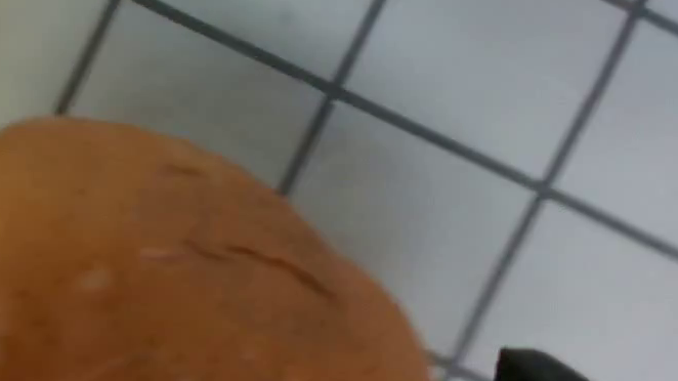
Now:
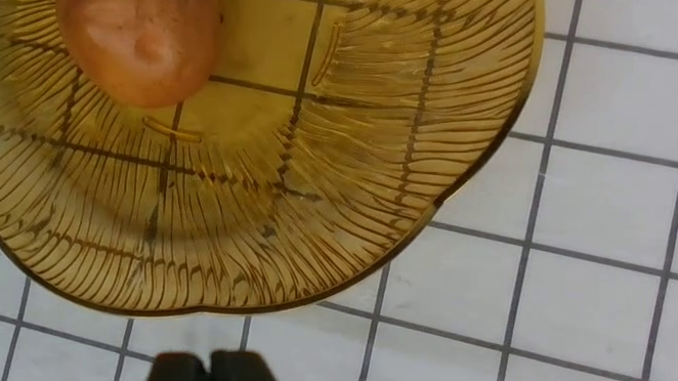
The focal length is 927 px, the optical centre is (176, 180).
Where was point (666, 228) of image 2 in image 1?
out of view
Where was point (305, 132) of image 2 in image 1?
out of view
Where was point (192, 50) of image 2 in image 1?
out of view
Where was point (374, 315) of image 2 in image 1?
out of view
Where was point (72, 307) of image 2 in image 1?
out of view
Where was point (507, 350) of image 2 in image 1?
out of view
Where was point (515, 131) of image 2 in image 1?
out of view
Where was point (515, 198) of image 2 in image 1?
out of view
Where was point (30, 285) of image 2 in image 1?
out of view
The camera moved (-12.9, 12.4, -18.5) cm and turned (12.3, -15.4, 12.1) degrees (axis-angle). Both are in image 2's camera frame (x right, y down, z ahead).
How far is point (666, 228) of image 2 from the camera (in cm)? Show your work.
Same point in image 1: out of view, so can't triangulate
Estimated depth ≈ 34.4 cm
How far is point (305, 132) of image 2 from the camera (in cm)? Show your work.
Same point in image 1: out of view, so can't triangulate
Estimated depth ≈ 37.8 cm
